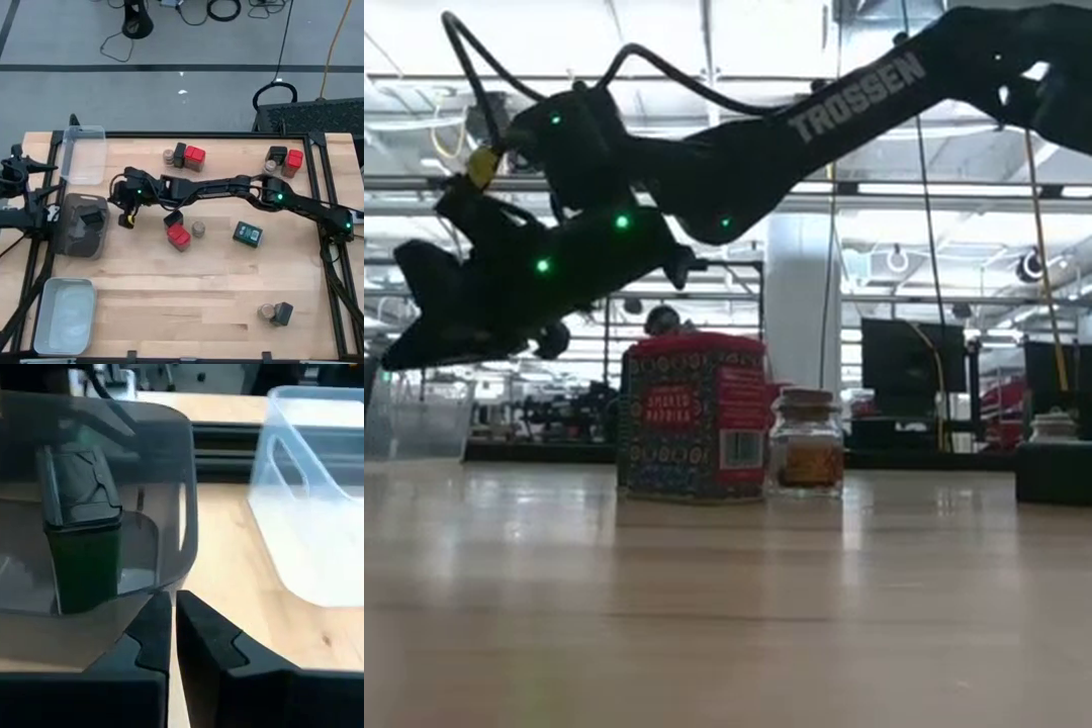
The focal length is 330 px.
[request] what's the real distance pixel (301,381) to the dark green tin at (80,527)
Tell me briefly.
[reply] Best guess: 191.1 centimetres.
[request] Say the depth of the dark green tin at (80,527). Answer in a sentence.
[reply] I'd say 12.5 centimetres.
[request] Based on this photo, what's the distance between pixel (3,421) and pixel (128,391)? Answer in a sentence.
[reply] It comes to 16.7 centimetres.
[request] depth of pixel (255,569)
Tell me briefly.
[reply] 23.0 centimetres from the camera.
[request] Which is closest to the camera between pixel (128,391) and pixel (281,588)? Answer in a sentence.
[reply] The closer one is pixel (281,588).
